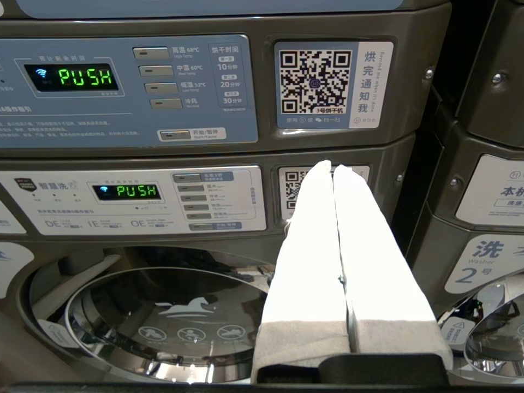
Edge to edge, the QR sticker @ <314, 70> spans 6.1 cm.
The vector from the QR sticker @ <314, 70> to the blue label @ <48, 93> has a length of 22.9 cm.
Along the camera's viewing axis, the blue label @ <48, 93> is 30.6 cm out.
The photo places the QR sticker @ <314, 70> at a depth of 30.8 cm.
